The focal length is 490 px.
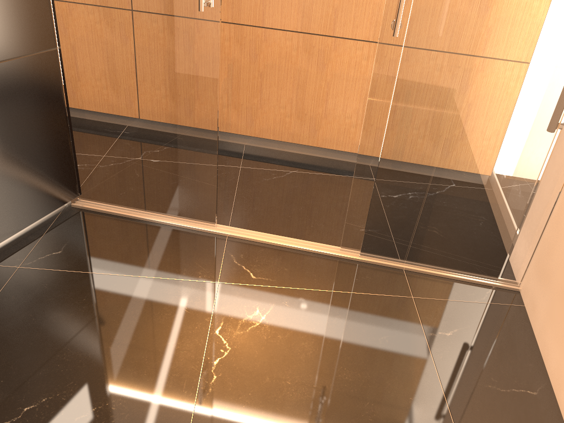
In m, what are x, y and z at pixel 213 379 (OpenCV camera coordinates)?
(-0.27, 0.68, 1.97)

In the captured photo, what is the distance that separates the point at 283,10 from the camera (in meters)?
3.36

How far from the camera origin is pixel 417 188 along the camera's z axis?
247cm

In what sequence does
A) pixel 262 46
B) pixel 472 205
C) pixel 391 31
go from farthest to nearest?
1. pixel 262 46
2. pixel 472 205
3. pixel 391 31

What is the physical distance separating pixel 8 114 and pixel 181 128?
82 centimetres

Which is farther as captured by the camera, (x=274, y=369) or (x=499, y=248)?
(x=499, y=248)

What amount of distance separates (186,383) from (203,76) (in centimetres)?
144

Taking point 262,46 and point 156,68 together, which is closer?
point 156,68

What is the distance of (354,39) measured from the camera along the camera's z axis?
3.36 meters

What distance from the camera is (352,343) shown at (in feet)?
7.23

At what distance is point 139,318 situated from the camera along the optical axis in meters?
2.22

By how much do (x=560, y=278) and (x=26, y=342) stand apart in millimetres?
2338

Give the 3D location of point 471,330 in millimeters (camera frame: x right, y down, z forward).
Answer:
(910, 570, 2344)

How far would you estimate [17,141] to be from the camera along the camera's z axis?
2.45m

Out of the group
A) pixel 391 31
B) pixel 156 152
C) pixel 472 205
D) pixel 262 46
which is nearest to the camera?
pixel 391 31

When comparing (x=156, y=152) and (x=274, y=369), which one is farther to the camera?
(x=156, y=152)

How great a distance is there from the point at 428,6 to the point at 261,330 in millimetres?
1579

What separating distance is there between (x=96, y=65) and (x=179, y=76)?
451 mm

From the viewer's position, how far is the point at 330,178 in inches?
141

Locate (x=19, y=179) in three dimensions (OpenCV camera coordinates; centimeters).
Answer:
(-135, -17, 251)

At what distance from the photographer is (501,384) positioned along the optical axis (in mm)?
2075

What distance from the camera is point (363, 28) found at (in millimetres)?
3310

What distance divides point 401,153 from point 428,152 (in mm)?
124
